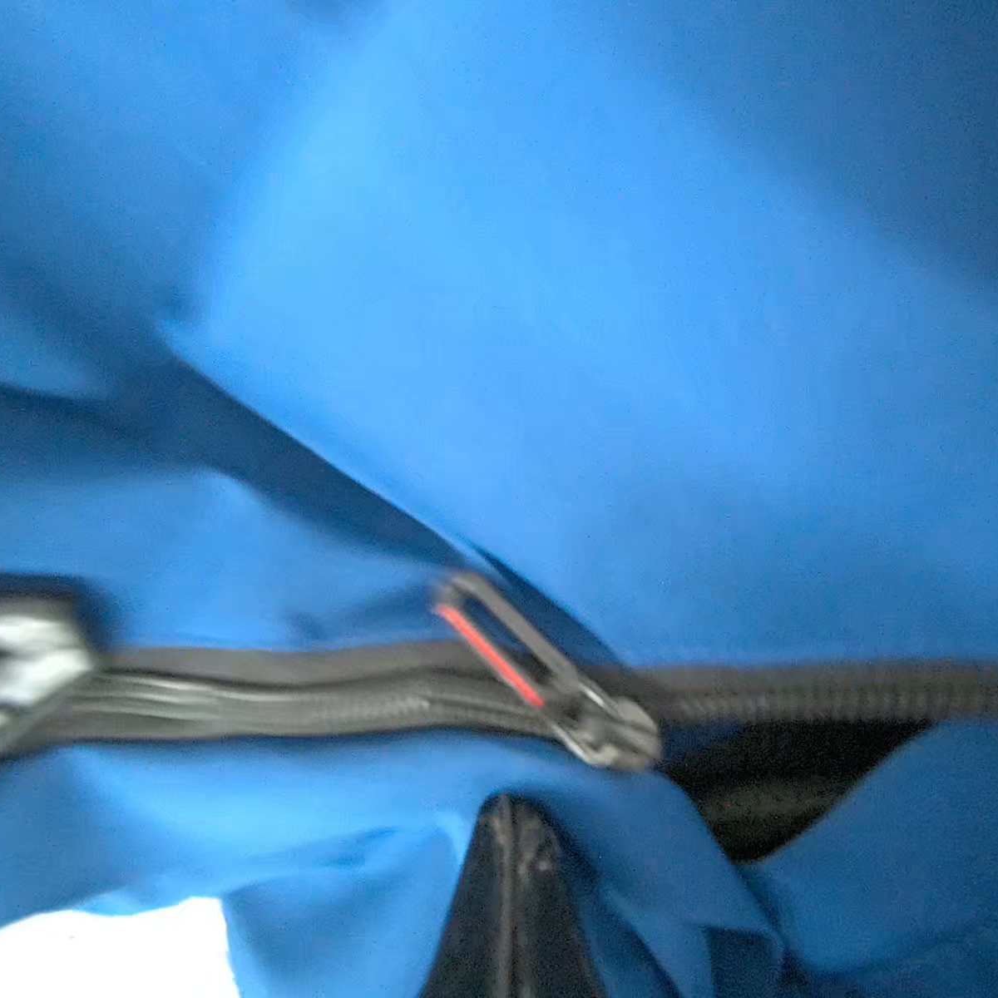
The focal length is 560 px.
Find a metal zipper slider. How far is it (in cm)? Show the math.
Location: (605, 729)
Endpoints: (439, 591), (650, 766)
Size in the image = sqrt((650 - 439)**2 + (766 - 591)**2) = 274 px
Actual size ~ 4.1 cm
Depth = focal length * actual size / size in the image = 560 * 4.1 / 274 = 8.4 cm
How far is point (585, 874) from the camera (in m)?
0.085
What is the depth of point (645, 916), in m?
0.082
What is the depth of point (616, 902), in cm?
8.3
